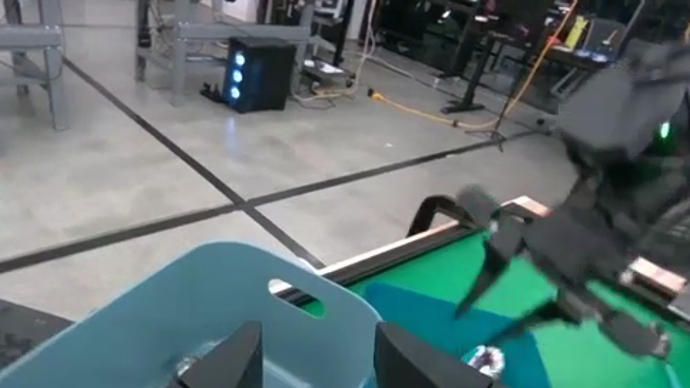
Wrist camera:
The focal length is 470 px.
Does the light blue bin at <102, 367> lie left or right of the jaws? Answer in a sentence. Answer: With the gripper as reference, the light blue bin at <102, 367> sits to the left.
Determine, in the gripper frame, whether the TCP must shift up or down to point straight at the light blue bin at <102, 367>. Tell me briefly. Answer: You'd move down.
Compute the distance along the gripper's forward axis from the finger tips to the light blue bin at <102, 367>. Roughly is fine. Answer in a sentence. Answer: In the pointing direction, the distance still to close between the jaws and the light blue bin at <102, 367> is 8 inches.
